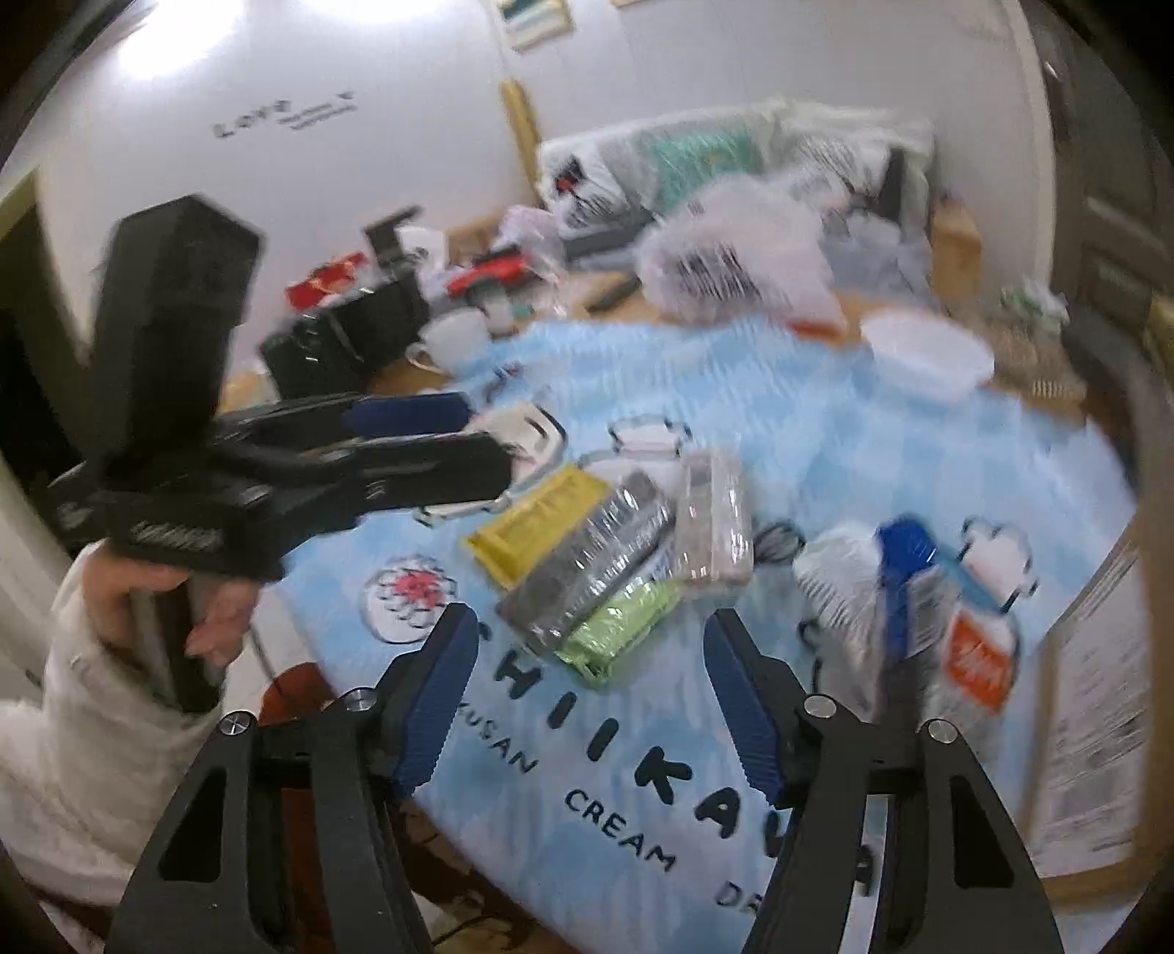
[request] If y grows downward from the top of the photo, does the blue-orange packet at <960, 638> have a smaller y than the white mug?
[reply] no
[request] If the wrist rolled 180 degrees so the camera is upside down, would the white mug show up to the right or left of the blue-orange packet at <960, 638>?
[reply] right
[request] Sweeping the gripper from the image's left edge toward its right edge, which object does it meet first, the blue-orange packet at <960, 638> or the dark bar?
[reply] the dark bar
